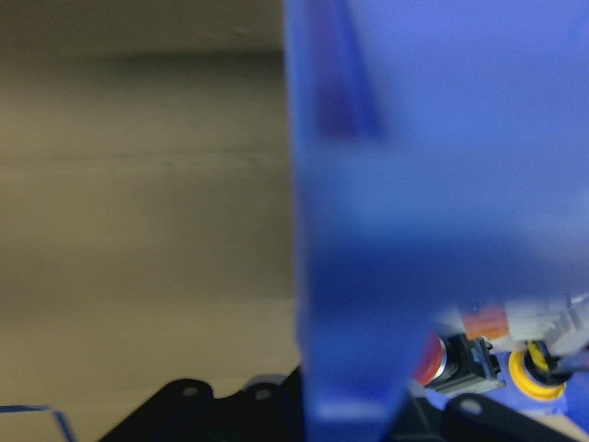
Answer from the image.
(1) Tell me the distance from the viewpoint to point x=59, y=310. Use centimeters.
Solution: 32.9cm
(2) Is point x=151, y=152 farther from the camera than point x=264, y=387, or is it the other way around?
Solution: Point x=151, y=152
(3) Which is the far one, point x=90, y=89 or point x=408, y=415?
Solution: Point x=90, y=89
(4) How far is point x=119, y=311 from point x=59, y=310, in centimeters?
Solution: 4.4cm
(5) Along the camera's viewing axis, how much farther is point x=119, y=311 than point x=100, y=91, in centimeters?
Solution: 7.7cm
